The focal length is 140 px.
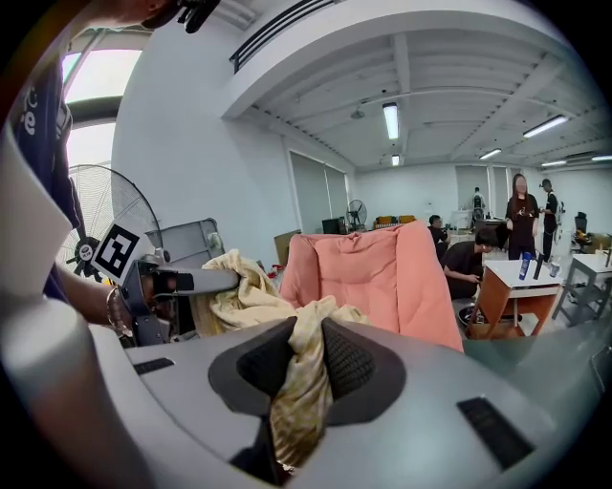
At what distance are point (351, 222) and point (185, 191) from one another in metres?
3.847

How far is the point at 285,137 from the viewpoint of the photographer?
2212 mm

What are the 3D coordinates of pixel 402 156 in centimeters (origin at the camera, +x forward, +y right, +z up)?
(347.8, 275.4, 264.4)

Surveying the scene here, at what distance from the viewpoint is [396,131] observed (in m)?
1.966

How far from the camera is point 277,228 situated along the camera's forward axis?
7.064 ft

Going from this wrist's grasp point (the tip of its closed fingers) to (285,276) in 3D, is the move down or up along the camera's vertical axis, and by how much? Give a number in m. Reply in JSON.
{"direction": "down", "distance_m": 0.089}

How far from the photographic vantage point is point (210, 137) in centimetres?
120.4

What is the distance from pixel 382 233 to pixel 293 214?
2.025m

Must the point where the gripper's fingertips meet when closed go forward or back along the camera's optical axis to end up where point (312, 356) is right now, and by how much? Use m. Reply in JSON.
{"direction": "back", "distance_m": 0.019}

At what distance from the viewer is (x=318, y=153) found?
3.213 meters

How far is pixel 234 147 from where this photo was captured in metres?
1.474

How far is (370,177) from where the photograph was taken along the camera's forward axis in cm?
490.7

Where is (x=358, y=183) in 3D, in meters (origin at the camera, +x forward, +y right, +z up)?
(5.246, 1.897, 2.383)

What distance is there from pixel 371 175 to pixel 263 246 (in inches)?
194.15

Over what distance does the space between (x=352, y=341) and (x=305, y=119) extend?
2.997m

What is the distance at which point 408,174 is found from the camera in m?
4.167

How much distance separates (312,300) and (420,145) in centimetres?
491.5

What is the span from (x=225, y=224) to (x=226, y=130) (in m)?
1.179

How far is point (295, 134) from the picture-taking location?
2.311 metres

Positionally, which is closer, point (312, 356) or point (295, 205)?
point (312, 356)

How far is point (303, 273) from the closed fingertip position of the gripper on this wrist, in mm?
542

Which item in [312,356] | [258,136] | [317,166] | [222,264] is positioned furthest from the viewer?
[317,166]

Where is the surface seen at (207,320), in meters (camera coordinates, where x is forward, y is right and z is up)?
(0.145, -0.125, -0.093)

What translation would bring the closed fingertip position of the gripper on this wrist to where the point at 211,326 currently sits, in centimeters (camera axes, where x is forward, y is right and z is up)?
(3.9, -11.4, -4.8)

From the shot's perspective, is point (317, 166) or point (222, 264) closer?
point (222, 264)

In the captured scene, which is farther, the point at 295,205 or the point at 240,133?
the point at 295,205

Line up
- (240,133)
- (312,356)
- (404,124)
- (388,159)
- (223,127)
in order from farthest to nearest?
(388,159)
(404,124)
(240,133)
(223,127)
(312,356)
